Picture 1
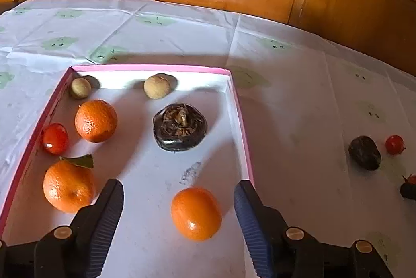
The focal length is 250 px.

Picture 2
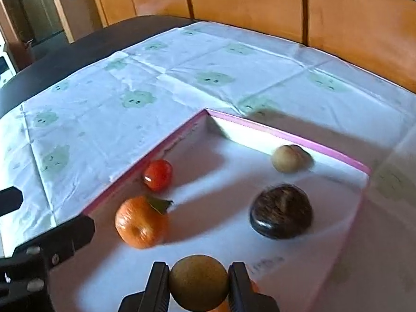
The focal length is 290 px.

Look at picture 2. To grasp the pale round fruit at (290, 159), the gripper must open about 2.7 centimeters.
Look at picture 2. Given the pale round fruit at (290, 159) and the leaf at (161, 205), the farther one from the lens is the pale round fruit.
